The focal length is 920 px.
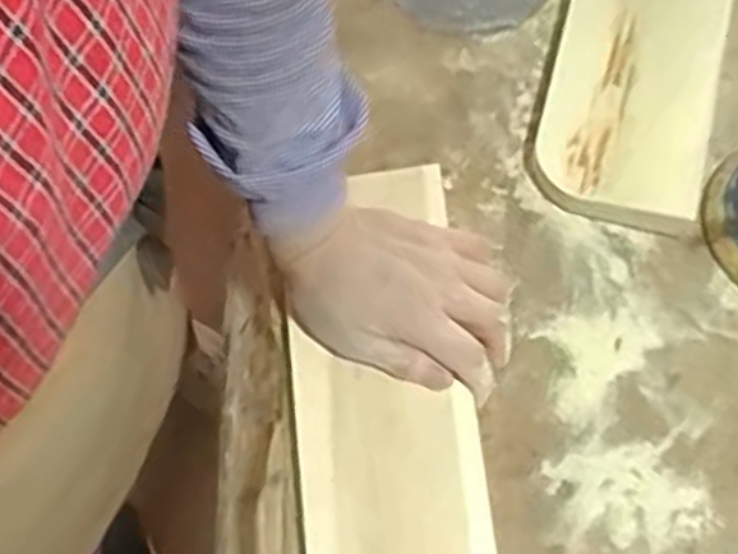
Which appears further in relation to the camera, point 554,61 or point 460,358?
point 554,61

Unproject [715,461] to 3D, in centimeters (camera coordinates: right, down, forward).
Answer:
(19.0, 10.2, 50.5)

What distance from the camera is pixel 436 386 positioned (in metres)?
0.50

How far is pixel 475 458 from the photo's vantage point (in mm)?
488

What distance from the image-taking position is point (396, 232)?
1.666 feet

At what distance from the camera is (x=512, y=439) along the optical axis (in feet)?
1.68

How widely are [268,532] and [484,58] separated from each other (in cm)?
33.2

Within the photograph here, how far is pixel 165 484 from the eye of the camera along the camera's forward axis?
4.118 feet

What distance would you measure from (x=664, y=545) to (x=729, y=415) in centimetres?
8.3

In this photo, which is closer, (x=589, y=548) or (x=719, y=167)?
(x=589, y=548)

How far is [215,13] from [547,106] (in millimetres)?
270

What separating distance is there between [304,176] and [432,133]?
6.32 inches

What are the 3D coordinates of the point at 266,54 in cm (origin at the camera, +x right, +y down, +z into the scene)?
(-4.4, -9.5, 39.8)

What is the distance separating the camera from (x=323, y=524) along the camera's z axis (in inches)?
19.13

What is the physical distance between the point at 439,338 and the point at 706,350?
164 millimetres

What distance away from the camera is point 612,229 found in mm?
559

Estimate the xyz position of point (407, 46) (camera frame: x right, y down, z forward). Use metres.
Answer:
(0.025, -0.149, 0.607)

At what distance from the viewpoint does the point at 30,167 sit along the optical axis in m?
0.22

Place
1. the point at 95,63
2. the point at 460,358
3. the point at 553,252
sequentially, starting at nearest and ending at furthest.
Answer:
the point at 95,63
the point at 460,358
the point at 553,252

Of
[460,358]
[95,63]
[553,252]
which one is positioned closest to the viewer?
[95,63]

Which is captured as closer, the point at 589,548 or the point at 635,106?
the point at 589,548

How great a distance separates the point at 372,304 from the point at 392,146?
5.42 inches

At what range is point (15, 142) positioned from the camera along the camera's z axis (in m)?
0.21
